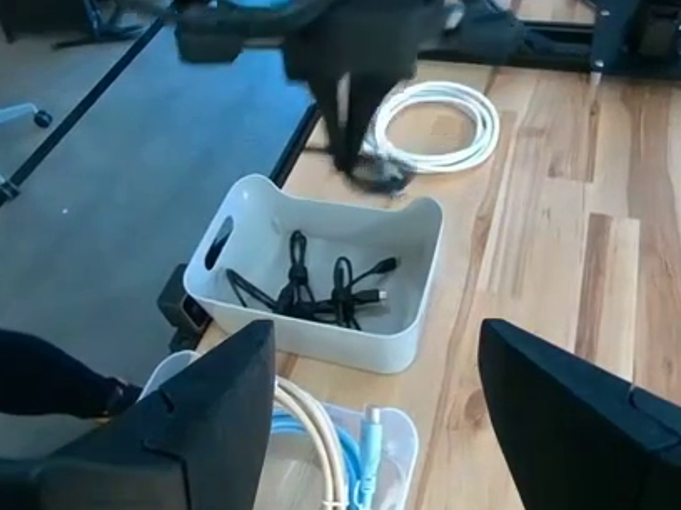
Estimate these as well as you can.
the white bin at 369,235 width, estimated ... 205 millimeters
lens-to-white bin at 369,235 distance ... 519 millimeters
